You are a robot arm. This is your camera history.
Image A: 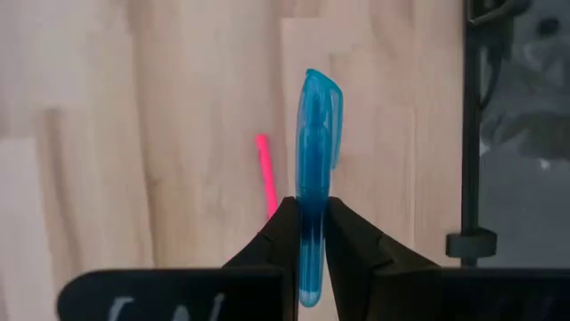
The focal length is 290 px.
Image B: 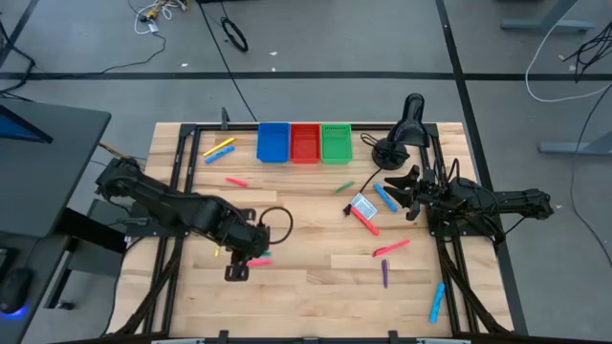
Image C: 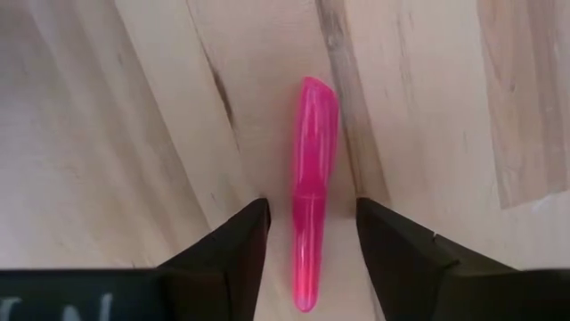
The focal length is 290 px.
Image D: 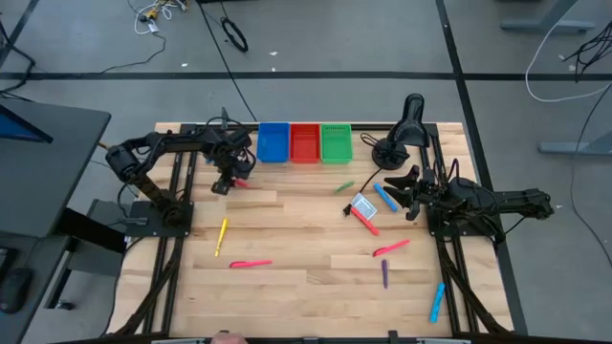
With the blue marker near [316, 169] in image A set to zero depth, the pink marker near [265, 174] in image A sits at 18.6 cm.
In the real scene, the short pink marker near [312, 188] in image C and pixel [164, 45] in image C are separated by 6.9 cm, point to point.
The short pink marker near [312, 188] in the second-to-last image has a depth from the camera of 10.2 cm.
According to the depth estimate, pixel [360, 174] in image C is 10.9 cm from the camera.
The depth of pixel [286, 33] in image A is 28.3 cm.
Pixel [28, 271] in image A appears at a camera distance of 27.1 cm.
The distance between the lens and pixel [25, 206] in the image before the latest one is 10.4 cm.
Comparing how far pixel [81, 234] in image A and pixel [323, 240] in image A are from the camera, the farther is pixel [81, 234] in image A.
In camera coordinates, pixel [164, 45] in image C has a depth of 9.4 cm.
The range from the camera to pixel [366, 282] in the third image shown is 12.1 cm.
